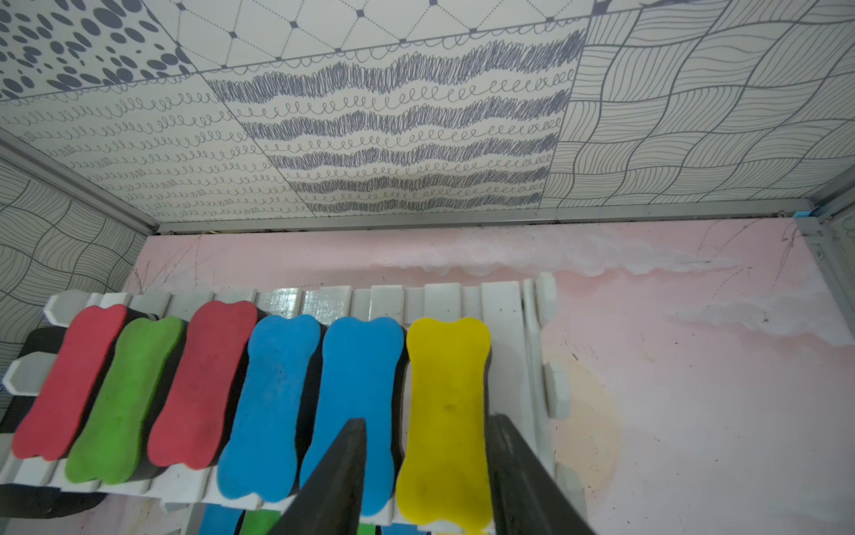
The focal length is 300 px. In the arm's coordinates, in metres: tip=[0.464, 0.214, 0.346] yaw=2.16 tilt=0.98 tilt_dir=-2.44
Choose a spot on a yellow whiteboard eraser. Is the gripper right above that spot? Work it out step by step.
Yellow whiteboard eraser: pixel (446, 370)
Where the gripper would land: (432, 434)
Error right in the image ≈ 0.005 m
Error up in the image ≈ 0.022 m
Image right, in the arm's axes = (cos(yaw), sin(yaw)) = (cos(2.16), sin(2.16)) = (-0.556, 0.831)
Image up, in the arm's axes = (-sin(yaw), cos(yaw)) = (-0.831, -0.556)
Move = error right × image right + error up × image up = 0.005 × (-0.556, 0.831) + 0.022 × (-0.831, -0.556) = (-0.021, -0.008) m
Goal = tip + move = (0.464, 0.214) + (-0.021, -0.008) = (0.443, 0.206) m
Distance to move = √((-0.021)² + (-0.008)²) = 0.022 m
Lined up (within 0.02 m)? 0.022 ≥ 0.02, so no
